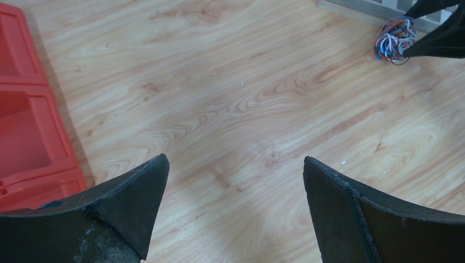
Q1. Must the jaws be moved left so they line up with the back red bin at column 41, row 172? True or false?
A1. true

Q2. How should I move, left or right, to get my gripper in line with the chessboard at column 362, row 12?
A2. right

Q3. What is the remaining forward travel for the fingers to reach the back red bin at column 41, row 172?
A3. 2.3 in

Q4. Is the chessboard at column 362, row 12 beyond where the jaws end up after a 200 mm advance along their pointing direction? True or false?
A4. true

